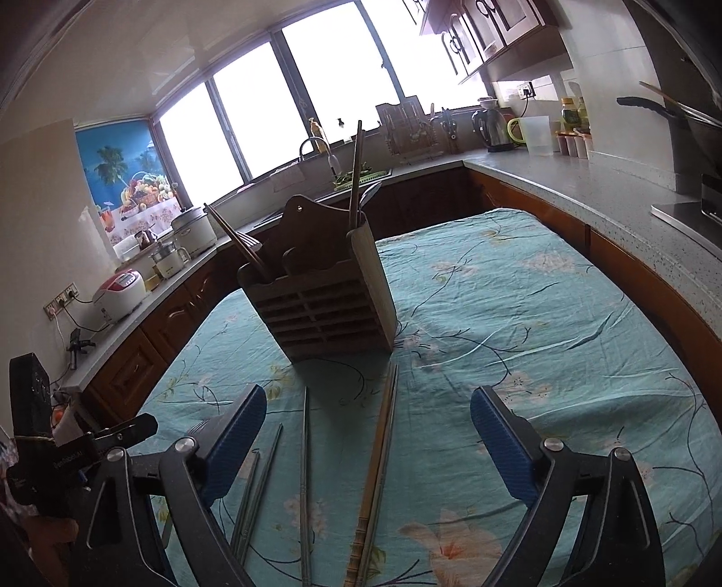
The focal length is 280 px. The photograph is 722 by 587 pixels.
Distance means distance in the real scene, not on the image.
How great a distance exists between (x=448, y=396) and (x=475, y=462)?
64mm

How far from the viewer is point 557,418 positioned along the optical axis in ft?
0.501

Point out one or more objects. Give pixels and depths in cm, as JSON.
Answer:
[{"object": "wooden chopsticks", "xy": [379, 452], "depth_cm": 19.2}, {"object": "kettle", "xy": [492, 127], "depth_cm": 96.5}]

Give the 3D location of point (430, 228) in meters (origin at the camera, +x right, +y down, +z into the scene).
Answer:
(0.130, -0.164, 0.538)

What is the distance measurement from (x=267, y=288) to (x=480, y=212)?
1.003 m

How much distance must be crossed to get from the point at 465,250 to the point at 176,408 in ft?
1.661

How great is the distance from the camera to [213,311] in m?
0.600

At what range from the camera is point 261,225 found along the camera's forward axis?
1267 mm

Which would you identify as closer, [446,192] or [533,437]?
[533,437]

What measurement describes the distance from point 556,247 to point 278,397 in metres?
0.419

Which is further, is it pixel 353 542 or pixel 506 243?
pixel 506 243

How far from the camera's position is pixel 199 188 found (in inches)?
69.04

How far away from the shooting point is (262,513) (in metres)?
0.167

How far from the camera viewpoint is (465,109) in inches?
50.41

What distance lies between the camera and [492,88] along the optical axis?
1230mm

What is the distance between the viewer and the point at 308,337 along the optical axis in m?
0.300

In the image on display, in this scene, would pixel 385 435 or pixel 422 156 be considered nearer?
pixel 385 435

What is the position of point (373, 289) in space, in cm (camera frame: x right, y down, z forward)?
(0.7, -1.9, 26.2)
